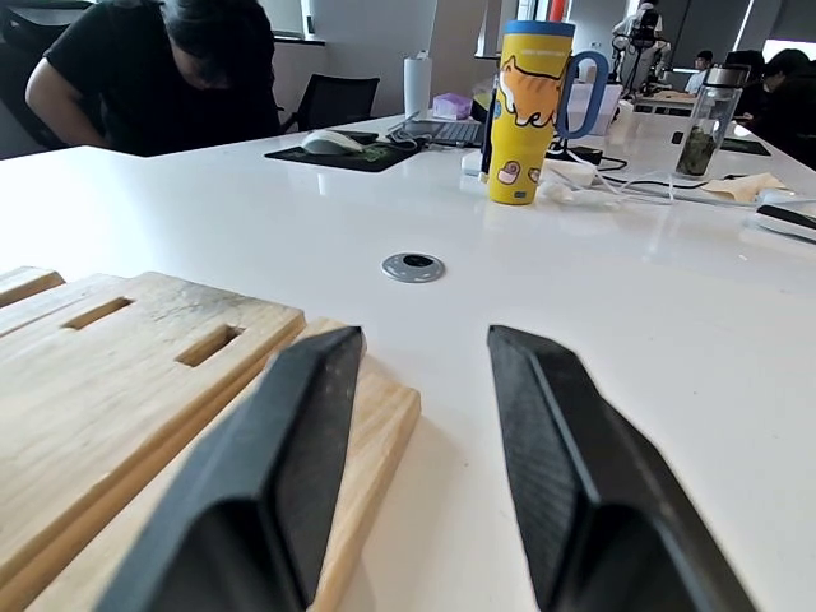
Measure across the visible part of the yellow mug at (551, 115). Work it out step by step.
Physical span: about 13.1 cm
Opposite edges: (495, 107), (596, 122)
Span in pixels = sqrt((596 - 495)^2 + (122 - 107)^2) = 102 px
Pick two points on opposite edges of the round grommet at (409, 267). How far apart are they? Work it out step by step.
Physical span: about 5.5 cm
Opposite edges: (383, 267), (444, 267)
Span in pixels = 444 - 383 = 61 px
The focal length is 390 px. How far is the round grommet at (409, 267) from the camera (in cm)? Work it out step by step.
Distance from the camera = focal length * physical span / span in pixels = 390 * 5.5 / 61 = 35.2 cm
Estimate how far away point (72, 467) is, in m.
0.134
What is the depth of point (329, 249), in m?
0.382
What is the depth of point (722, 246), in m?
0.432
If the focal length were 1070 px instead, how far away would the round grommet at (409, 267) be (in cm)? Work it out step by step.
Distance from the camera = focal length * physical span / span in pixels = 1070 * 5.5 / 61 = 96.5 cm
